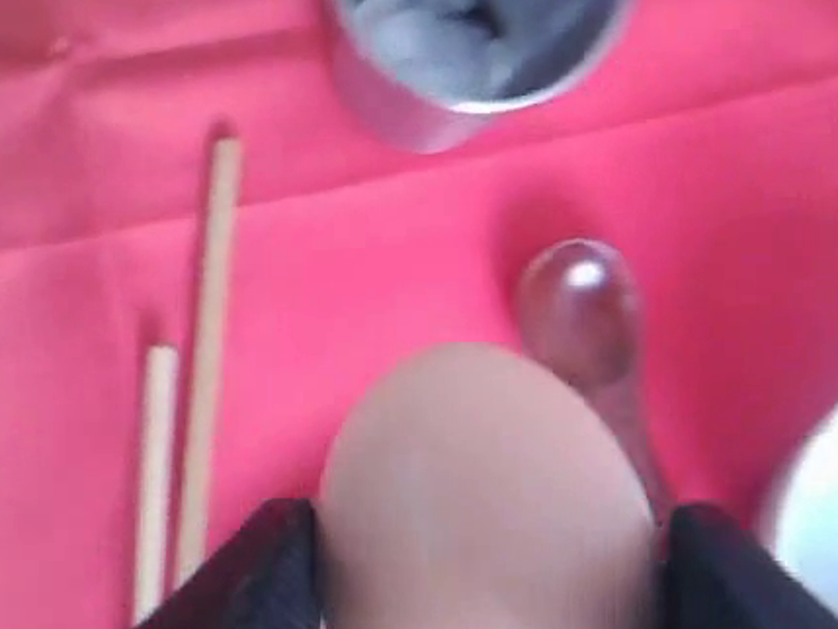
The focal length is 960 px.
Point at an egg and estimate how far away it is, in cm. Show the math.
Location: (493, 575)
Opposite edges: (323, 588), (657, 568)
Size in pixels = sqrt((657 - 323)**2 + (588 - 568)**2) = 335 px
Actual size ~ 3.9 cm
Distance from the camera = focal length * actual size / size in pixels = 960 * 3.9 / 335 = 11.2 cm
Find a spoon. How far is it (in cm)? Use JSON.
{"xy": [575, 293], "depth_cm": 30.4}
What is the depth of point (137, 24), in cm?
28.8
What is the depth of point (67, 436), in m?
0.27
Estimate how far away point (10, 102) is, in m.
0.28
